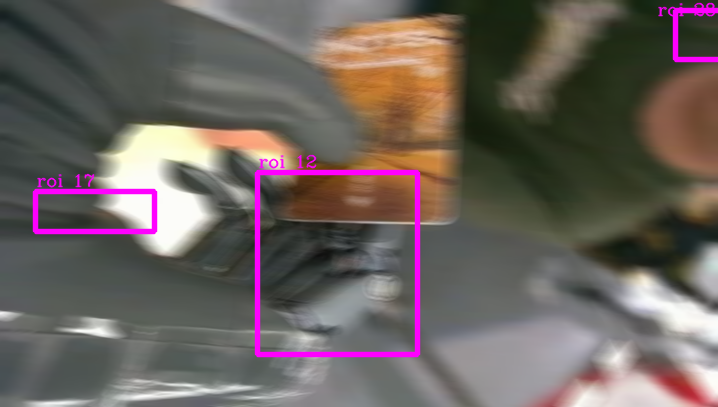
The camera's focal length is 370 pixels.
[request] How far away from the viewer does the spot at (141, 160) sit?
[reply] 421 mm
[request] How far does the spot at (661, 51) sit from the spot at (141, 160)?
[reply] 604 mm
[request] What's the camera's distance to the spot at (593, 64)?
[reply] 454 mm
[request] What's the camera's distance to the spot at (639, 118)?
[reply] 427 mm
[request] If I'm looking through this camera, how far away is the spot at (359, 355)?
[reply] 1424 mm
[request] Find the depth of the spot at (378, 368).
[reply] 1389 mm
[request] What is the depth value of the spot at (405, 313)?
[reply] 2193 mm
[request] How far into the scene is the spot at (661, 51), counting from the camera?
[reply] 408 mm
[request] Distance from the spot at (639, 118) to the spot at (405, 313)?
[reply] 1917 mm
